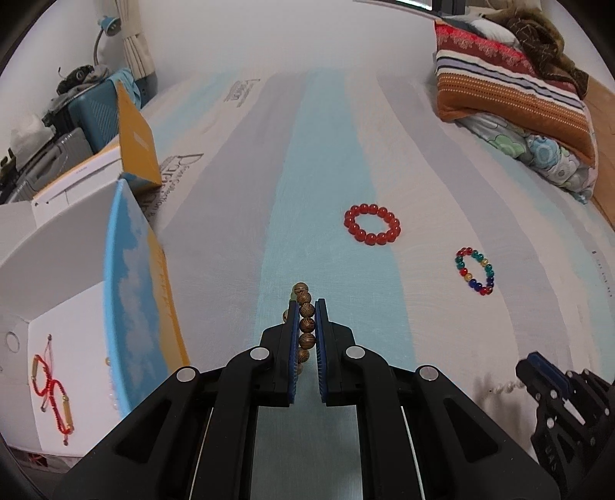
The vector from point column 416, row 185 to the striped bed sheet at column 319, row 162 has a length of 17.3 centimeters.
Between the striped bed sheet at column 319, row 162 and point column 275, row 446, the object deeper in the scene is the striped bed sheet at column 319, row 162.
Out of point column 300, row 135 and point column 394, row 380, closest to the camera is point column 394, row 380.
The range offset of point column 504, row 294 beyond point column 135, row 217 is 3.6 centimeters.
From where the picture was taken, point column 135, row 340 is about 10.8 centimeters away.
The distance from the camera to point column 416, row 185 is 36.0 centimeters.
